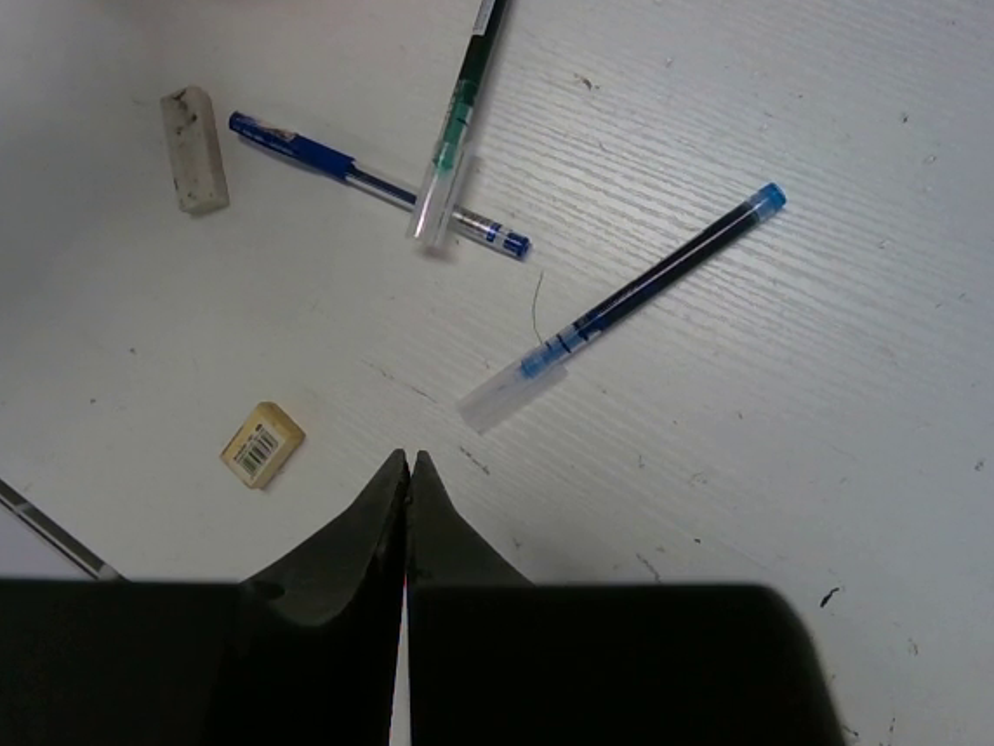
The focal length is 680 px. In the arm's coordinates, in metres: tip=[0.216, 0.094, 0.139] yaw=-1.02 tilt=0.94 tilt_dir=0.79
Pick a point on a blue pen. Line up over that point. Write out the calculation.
Blue pen: pixel (520, 379)
Going straight down, the gripper lands at: (522, 436)
Error right in the picture ≈ -0.001 m
Error up in the picture ≈ 0.022 m
Picture right, in the arm's axes = (cos(yaw), sin(yaw)) = (cos(-1.02), sin(-1.02)) = (0.523, -0.852)
Picture up, in the arm's axes = (-sin(yaw), cos(yaw)) = (0.852, 0.523)
Move = error right * picture right + error up * picture up = -0.001 * (0.523, -0.852) + 0.022 * (0.852, 0.523) = (0.018, 0.012) m
Goal = tip + move = (0.216, 0.094) + (0.018, 0.012) = (0.234, 0.106) m
Length of the move = sqrt(0.018^2 + 0.012^2) = 0.022 m
Lined up to begin with (within 0.02 m)? 0.022 >= 0.02, so no
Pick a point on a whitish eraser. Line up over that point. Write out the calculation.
Whitish eraser: pixel (188, 110)
Going straight down, the gripper lands at: (522, 436)
Error right in the picture ≈ -0.150 m
Error up in the picture ≈ 0.144 m
Picture right, in the arm's axes = (cos(yaw), sin(yaw)) = (cos(-1.02), sin(-1.02)) = (0.523, -0.852)
Picture up, in the arm's axes = (-sin(yaw), cos(yaw)) = (0.852, 0.523)
Move = error right * picture right + error up * picture up = -0.150 * (0.523, -0.852) + 0.144 * (0.852, 0.523) = (0.044, 0.203) m
Goal = tip + move = (0.216, 0.094) + (0.044, 0.203) = (0.260, 0.297) m
Length of the move = sqrt(0.044^2 + 0.203^2) = 0.208 m
Lined up to begin with (within 0.02 m)? 0.208 >= 0.02, so no
